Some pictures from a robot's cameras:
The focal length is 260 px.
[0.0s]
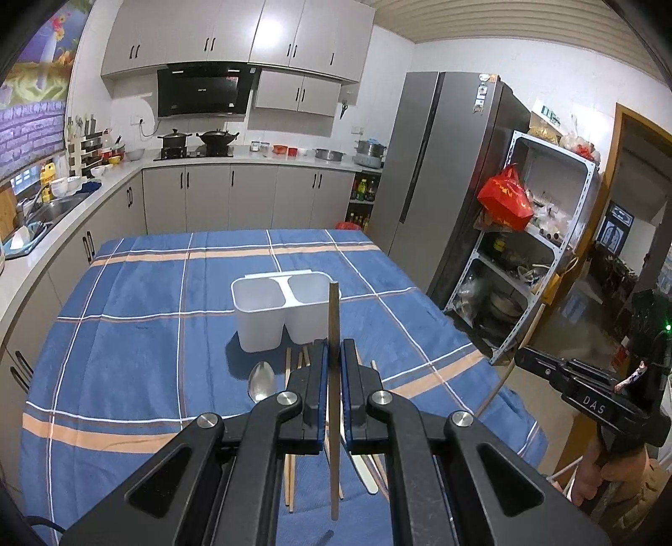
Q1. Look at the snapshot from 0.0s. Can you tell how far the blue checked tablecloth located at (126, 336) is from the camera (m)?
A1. 0.31 m.

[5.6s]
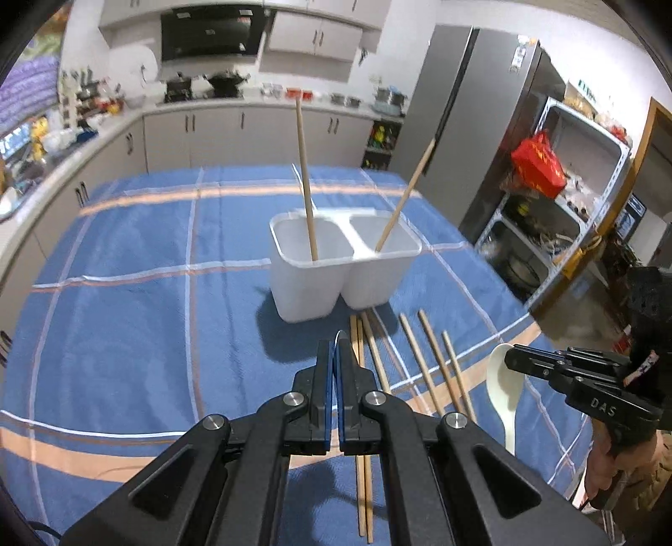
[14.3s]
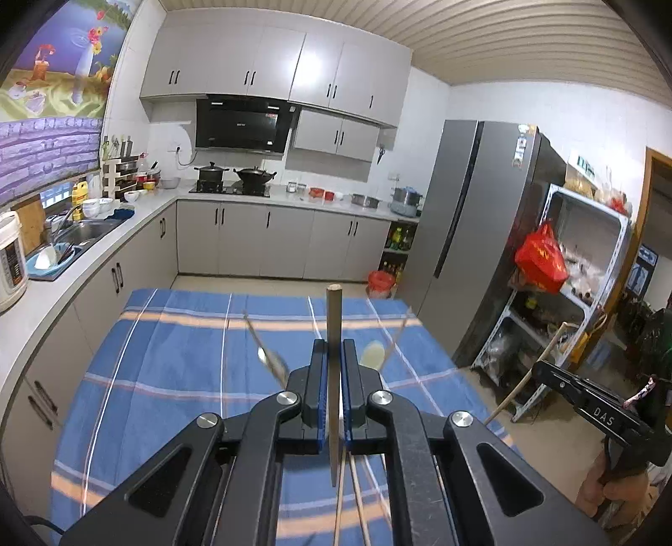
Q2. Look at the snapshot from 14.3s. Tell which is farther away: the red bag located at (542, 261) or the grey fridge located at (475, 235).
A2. The grey fridge.

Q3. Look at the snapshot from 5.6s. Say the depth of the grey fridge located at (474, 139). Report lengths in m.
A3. 1.20 m.

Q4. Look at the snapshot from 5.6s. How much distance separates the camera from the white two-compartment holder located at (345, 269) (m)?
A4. 0.23 m.

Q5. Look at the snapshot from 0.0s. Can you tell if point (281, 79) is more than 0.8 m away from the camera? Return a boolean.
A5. True

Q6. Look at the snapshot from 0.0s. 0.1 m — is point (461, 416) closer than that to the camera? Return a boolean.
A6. True

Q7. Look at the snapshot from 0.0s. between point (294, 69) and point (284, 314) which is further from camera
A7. Point (294, 69).

